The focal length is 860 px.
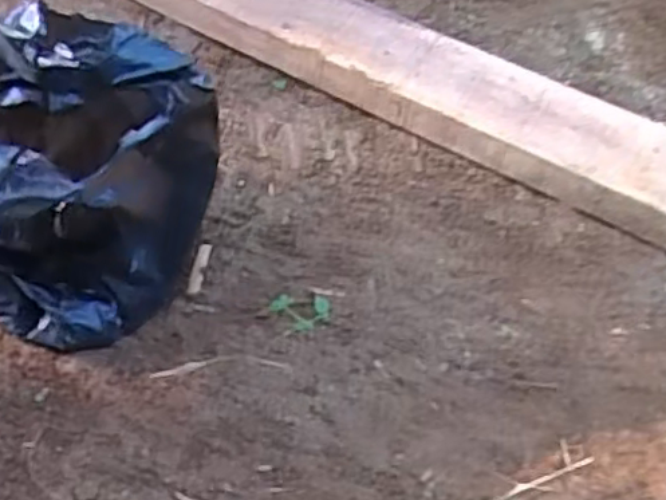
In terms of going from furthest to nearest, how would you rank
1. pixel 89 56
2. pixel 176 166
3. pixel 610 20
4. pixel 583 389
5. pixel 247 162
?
pixel 610 20
pixel 247 162
pixel 583 389
pixel 176 166
pixel 89 56

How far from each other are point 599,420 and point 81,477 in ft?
1.028

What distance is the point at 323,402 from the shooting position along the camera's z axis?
52.4cm

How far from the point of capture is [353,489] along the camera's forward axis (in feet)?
1.612

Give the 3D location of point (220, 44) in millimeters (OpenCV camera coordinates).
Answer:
(-93, -168, 700)

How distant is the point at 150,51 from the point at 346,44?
0.829 feet

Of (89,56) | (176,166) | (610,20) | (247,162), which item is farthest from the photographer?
(610,20)

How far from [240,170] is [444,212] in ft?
0.494

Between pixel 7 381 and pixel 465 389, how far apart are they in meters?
0.282

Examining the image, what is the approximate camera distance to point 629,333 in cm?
58.8

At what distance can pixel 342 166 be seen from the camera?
0.645 metres

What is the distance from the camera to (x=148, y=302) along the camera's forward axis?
53.4 centimetres

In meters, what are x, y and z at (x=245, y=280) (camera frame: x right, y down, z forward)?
(-0.059, 0.021, 0.575)

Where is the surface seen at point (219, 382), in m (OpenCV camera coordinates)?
(-0.070, 0.081, 0.526)

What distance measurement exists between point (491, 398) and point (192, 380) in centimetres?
18.4

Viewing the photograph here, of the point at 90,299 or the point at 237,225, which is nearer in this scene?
the point at 90,299

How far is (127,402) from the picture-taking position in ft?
1.681

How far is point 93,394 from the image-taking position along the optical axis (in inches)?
20.20

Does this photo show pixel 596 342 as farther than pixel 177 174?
Yes

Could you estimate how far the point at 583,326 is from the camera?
1.929 feet

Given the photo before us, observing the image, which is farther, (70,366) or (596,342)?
(596,342)

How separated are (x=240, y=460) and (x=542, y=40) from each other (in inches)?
18.58

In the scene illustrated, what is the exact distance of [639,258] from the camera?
0.625 meters
